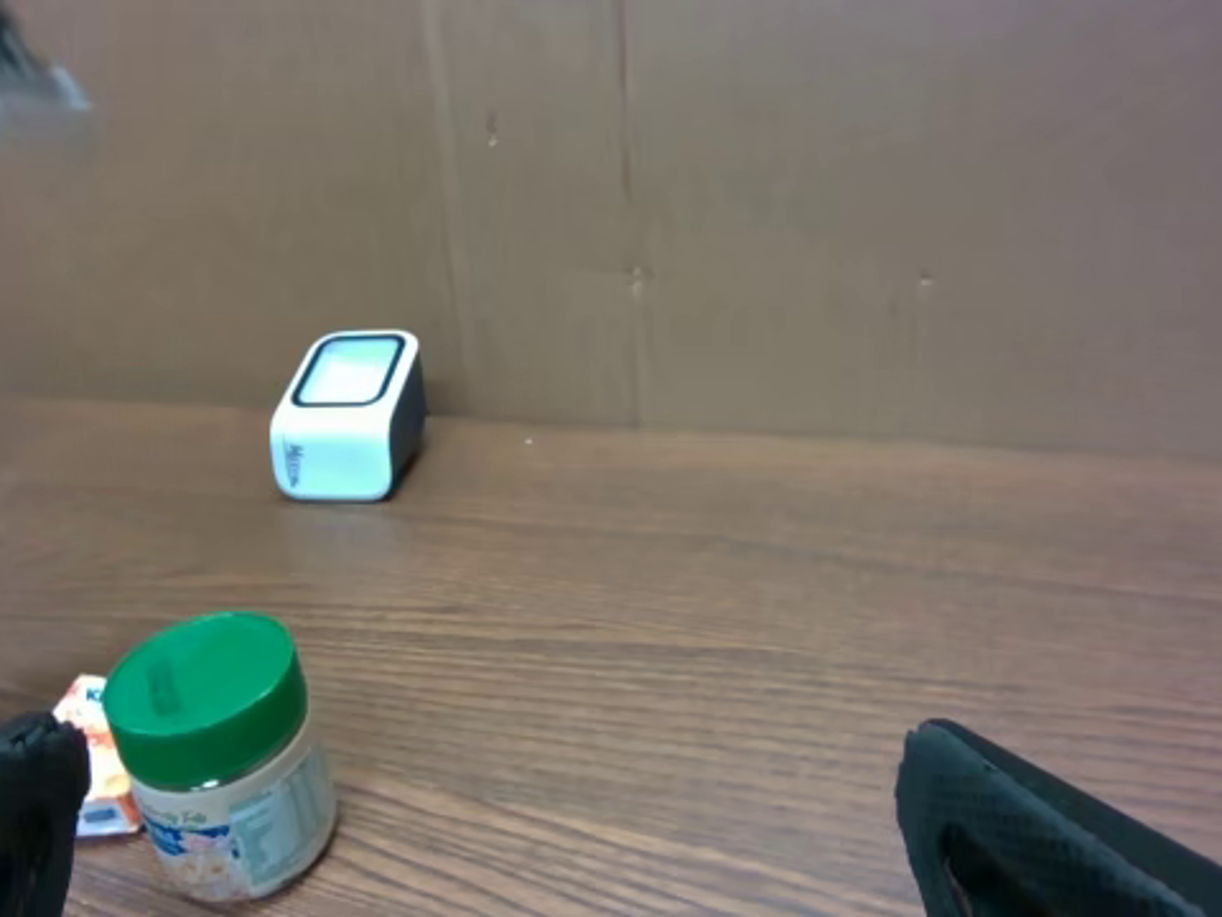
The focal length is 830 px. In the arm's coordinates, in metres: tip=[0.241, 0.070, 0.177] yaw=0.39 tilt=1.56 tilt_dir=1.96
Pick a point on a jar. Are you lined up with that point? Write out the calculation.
Jar: pixel (204, 701)
Going straight down, the gripper lands: below the picture
Offset right in the picture ≈ -0.110 m
Offset up in the picture ≈ 0.139 m
Picture right, in the arm's axes = (cos(yaw), sin(yaw)) = (cos(0.39), sin(0.39)) = (0.925, 0.380)
Picture up, in the arm's axes = (-sin(yaw), cos(yaw)) = (-0.380, 0.925)
Move = offset right × picture right + offset up × picture up = -0.110 × (0.925, 0.380) + 0.139 × (-0.380, 0.925) = (-0.155, 0.087) m
Target = tip + move = (0.241, 0.070) + (-0.155, 0.087) = (0.086, 0.157) m
Length of the move = √((-0.155)² + 0.087²) = 0.178 m
Lined up (within 0.02 m)? 0.178 ≥ 0.02, so no
